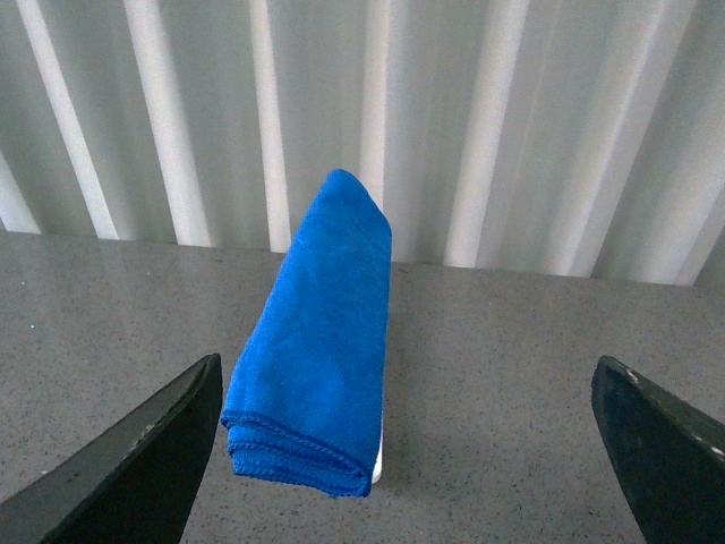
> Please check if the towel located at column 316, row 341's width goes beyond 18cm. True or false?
False
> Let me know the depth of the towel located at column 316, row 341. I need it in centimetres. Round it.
About 31cm from the camera.
